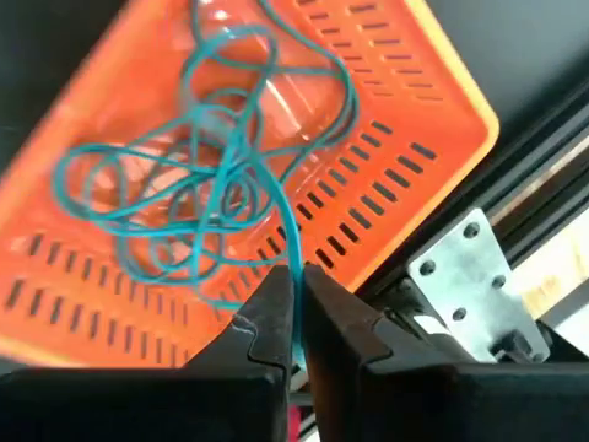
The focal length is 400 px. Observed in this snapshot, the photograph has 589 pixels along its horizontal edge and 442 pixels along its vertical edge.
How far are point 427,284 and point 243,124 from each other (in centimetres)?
14.1

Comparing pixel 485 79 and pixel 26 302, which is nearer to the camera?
pixel 26 302

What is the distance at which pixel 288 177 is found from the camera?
0.599ft

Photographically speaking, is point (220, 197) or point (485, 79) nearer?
point (220, 197)

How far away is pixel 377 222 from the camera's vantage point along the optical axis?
0.521ft

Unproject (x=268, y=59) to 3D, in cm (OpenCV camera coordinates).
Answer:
(-1.1, -6.4, 15.8)

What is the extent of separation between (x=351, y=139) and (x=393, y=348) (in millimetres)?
135

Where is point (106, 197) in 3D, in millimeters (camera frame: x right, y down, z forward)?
(-77, -10, 156)

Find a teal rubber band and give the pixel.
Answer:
(288, 252)

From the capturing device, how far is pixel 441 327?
19.4 centimetres

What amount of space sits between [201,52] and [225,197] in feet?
0.195

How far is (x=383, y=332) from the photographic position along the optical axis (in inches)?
2.72

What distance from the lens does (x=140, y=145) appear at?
15.3 cm

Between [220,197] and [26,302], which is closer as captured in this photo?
[26,302]

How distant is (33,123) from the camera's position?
14.1 centimetres

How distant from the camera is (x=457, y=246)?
227 millimetres

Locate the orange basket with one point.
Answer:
(242, 184)

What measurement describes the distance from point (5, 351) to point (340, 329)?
106 millimetres

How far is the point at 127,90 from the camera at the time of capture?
14.3 cm
